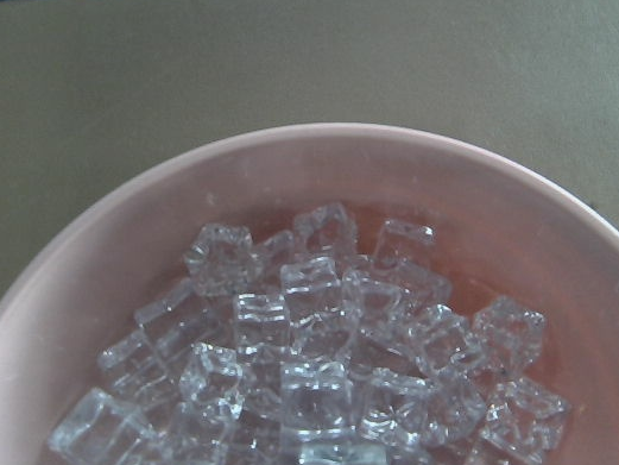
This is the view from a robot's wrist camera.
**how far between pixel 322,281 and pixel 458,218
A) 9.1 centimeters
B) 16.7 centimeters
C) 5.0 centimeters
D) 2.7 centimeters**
C)

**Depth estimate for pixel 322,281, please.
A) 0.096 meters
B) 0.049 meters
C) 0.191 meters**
C)

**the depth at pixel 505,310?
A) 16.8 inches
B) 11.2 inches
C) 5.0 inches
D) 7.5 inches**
D)

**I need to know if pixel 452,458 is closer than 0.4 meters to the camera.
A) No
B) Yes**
B)

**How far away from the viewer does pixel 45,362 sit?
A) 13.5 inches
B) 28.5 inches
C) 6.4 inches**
C)

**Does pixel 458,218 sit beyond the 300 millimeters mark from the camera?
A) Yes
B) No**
B)

